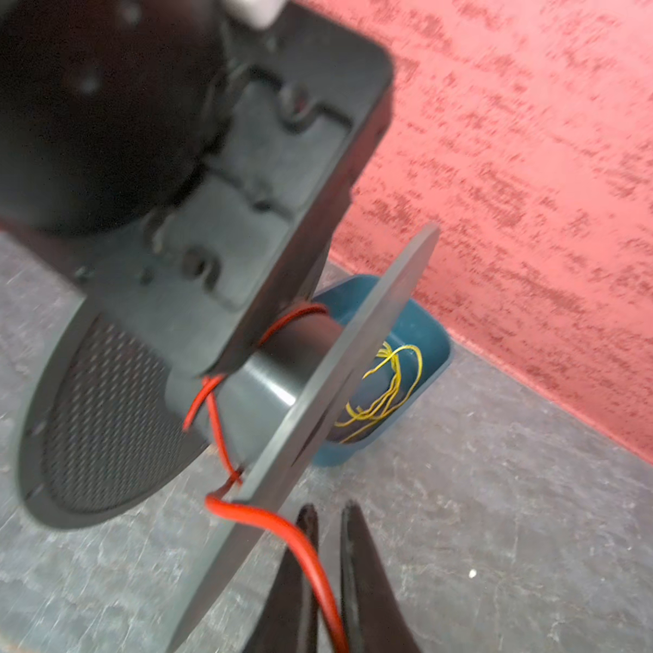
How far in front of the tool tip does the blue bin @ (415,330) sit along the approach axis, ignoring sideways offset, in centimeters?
About 37.1 cm.

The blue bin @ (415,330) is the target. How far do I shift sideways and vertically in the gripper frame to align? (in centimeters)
12.8 cm to the right, 15.0 cm down.

